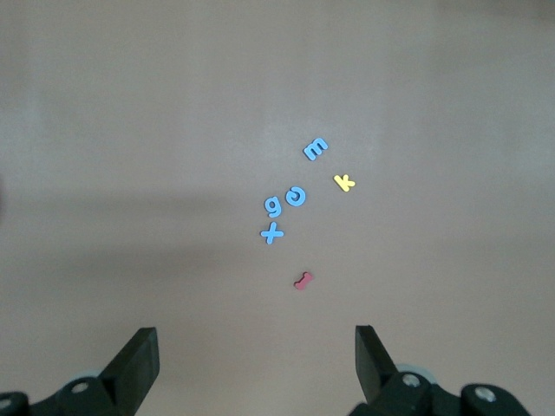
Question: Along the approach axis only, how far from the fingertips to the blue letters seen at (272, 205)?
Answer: About 0.401 m.

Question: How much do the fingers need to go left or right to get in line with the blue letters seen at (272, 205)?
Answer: 0.004 m right.

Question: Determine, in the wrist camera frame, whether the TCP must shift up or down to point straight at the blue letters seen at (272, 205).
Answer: Up.

